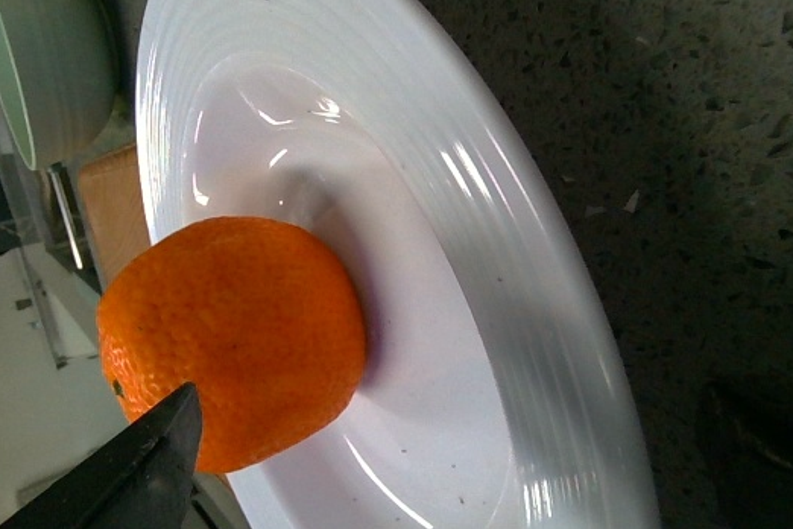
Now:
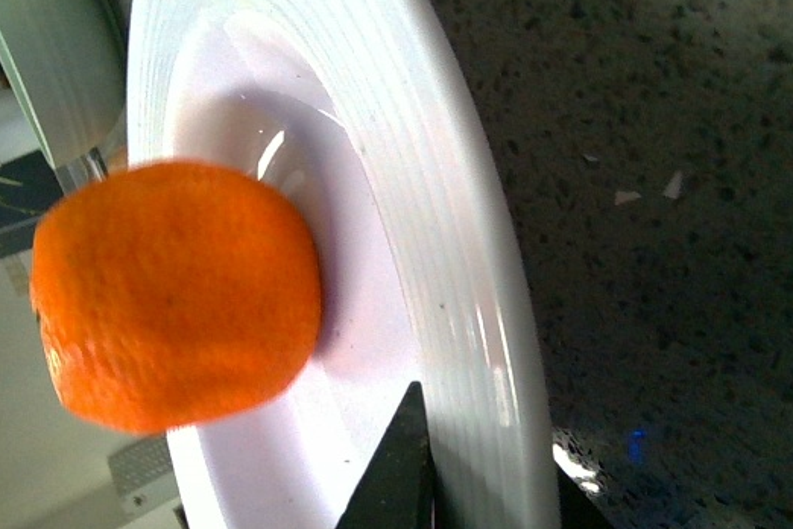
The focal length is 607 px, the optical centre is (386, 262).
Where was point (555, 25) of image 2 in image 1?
[546, 71]
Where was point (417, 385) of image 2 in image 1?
moved
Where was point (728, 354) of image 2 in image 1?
[667, 339]
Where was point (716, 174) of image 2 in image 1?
[665, 192]
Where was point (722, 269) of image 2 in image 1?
[666, 269]
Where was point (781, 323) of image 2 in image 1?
[708, 311]
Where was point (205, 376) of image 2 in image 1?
moved
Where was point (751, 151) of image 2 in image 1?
[691, 175]
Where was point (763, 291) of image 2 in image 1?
[696, 285]
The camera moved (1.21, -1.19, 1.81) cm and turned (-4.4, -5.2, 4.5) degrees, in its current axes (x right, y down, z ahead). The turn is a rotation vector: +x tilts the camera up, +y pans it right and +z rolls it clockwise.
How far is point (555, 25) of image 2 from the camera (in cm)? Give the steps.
Match in image 1: (546, 71)
Lens distortion: small
Corrected for the turn = (546, 71) rotated by (4.4, 5.2, -4.5) degrees = (594, -3)
Shift in x = 594 − 555 = 39 px
Pixels from centre = 594 − 386 = 208 px
Depth = (focal length × move right − pixels from centre × move ahead) ÷ shift = (607 × 1.21 − 208 × 1.81) ÷ 39 = (734.47 − 376.48) ÷ 39 = 357.99 ÷ 39 = 9.2 cm
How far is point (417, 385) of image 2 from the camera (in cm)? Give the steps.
Match in image 1: it moved, so can't triangulate
Depth ≈ 9.8 cm
